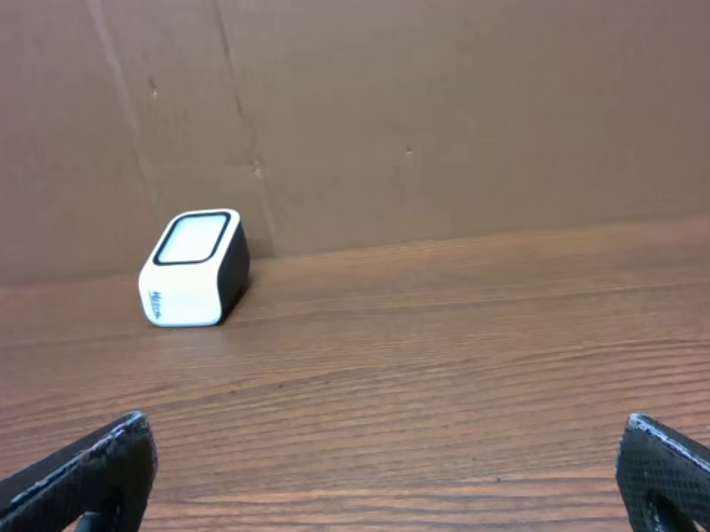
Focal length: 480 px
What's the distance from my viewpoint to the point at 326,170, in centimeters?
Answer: 60.4cm
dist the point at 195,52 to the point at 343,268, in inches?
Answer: 11.9in
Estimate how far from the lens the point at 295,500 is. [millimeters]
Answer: 300mm
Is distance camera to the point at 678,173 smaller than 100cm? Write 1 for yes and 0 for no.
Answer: 1
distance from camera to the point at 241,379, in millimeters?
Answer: 421mm
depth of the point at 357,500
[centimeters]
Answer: 29.2cm
